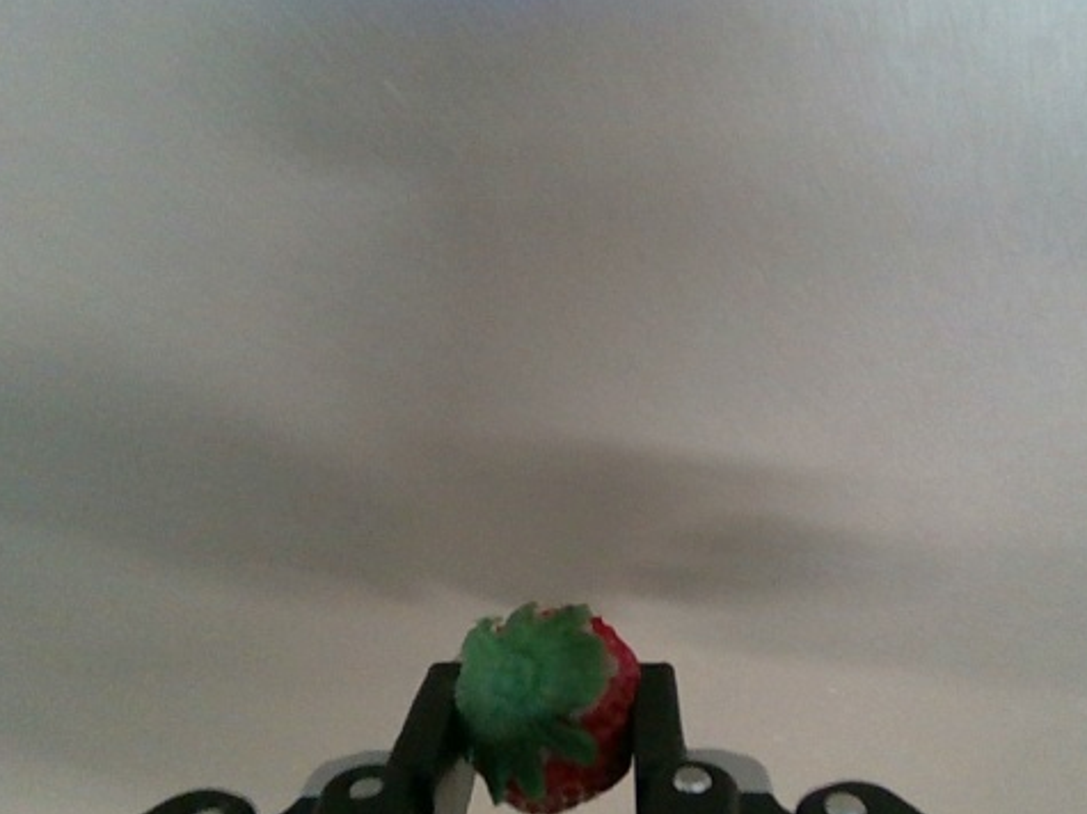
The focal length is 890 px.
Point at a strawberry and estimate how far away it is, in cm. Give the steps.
Location: (550, 675)
Edge pixels: (458, 709), (630, 709)
Span in the image = 630 - 458 = 172 px
Actual span ≈ 2.7 cm
Depth = focal length × actual span / span in the image = 890 × 2.7 / 172 = 14.0 cm
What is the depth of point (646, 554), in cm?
19.8
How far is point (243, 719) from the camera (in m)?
0.24
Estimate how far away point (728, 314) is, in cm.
17.2
